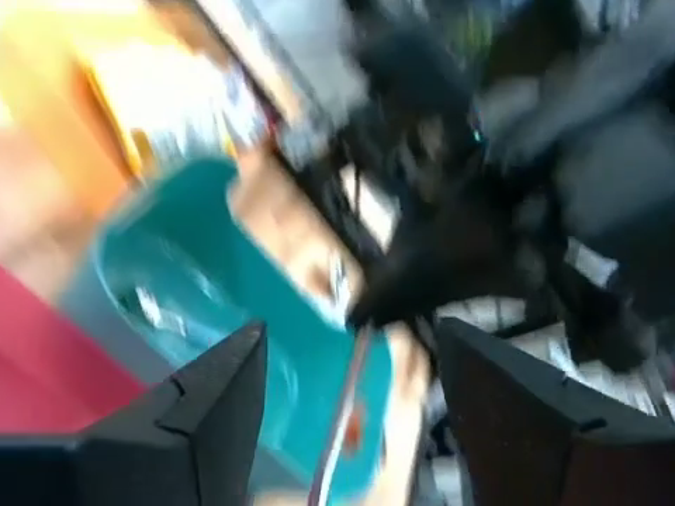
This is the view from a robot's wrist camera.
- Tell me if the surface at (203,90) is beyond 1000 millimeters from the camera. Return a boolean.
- False
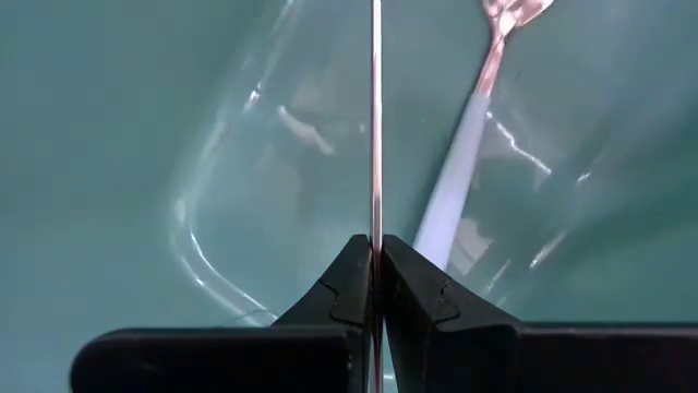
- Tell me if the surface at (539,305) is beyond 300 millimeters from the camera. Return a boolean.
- False
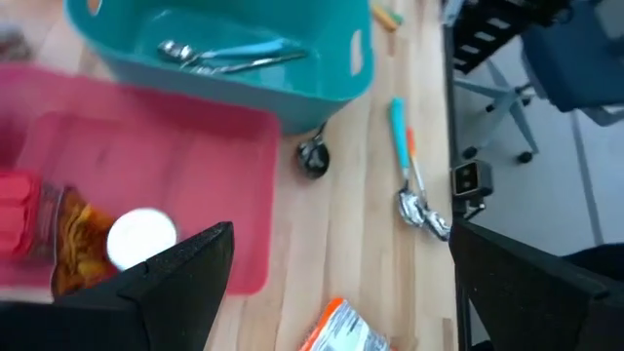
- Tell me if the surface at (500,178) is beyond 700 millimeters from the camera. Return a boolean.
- True
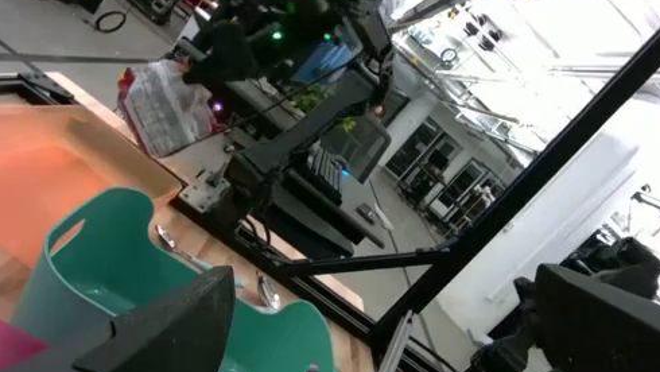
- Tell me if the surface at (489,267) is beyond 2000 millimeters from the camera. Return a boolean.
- True
